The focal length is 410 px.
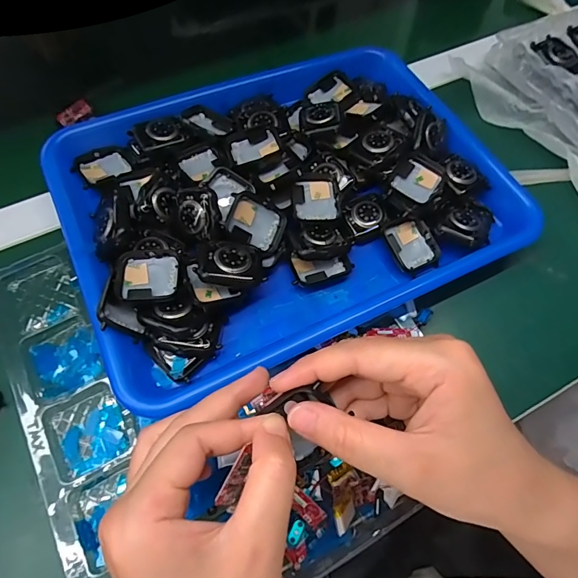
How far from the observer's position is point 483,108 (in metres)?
0.397

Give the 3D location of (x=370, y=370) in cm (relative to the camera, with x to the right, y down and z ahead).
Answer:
(3.5, 3.5, 17.7)

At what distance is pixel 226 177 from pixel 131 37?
939 millimetres

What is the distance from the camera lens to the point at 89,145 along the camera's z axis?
1.082ft

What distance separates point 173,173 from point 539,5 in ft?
1.509

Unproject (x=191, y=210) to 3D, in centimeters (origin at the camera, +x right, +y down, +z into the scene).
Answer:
(-6.9, -5.6, 29.2)

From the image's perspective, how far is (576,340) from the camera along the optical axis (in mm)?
319

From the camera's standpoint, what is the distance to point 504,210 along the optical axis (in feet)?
1.073

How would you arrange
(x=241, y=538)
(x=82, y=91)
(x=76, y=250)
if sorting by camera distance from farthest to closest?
(x=82, y=91) → (x=76, y=250) → (x=241, y=538)

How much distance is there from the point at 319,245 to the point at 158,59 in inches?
39.47

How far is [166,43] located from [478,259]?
1.036 m

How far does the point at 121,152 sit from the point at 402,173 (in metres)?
0.229

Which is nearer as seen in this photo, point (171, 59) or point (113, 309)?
point (113, 309)

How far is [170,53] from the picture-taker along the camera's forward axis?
104.8 cm

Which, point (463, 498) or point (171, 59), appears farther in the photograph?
point (171, 59)

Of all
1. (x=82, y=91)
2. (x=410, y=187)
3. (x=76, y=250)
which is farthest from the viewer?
(x=82, y=91)

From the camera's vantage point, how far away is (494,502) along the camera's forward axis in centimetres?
16.7

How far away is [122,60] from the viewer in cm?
102.4

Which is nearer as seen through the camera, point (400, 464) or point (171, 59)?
point (400, 464)

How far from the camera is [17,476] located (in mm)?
263

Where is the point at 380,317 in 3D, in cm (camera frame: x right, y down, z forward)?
(6.7, 2.1, 30.1)

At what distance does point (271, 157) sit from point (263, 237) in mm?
65

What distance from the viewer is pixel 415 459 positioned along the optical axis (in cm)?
16.4
